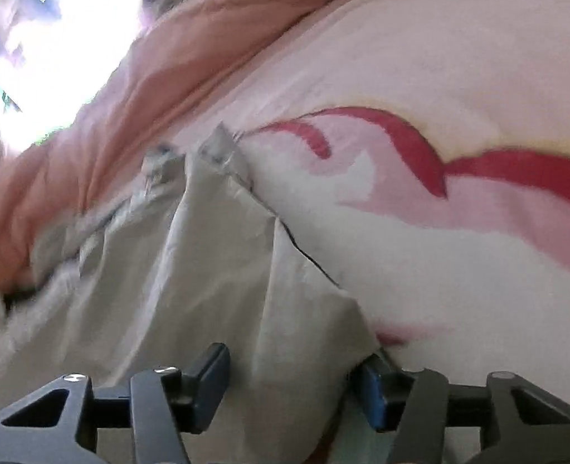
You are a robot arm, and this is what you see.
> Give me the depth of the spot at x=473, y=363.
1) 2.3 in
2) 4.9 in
2
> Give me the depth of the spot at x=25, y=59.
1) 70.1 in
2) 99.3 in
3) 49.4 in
2
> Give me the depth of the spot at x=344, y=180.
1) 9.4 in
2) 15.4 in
1
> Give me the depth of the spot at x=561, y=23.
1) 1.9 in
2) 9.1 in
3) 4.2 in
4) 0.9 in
2
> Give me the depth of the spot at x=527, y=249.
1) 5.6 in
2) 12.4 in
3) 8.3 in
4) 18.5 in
1
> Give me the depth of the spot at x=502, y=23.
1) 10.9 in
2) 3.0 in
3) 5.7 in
1
